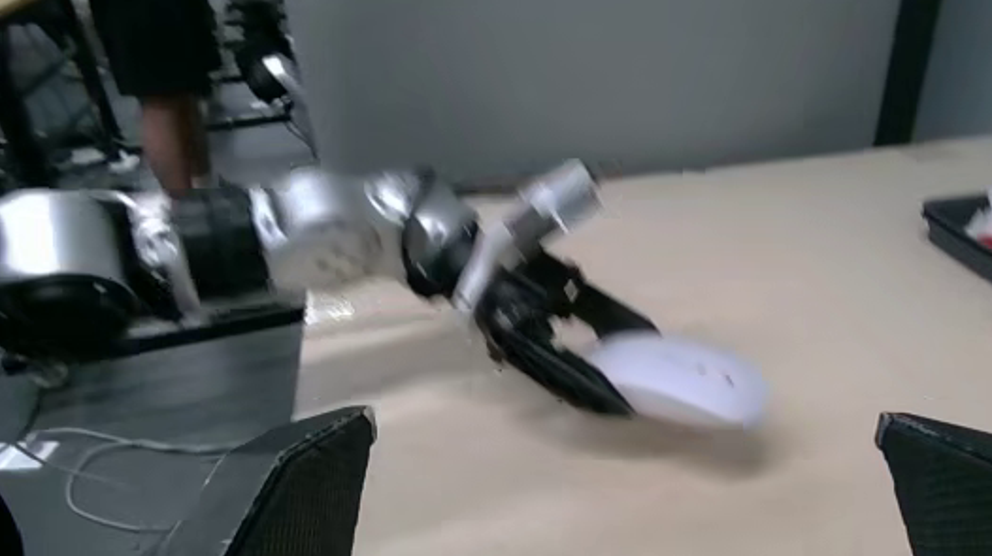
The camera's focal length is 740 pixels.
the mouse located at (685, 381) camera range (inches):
15.5
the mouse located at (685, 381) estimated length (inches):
3.6
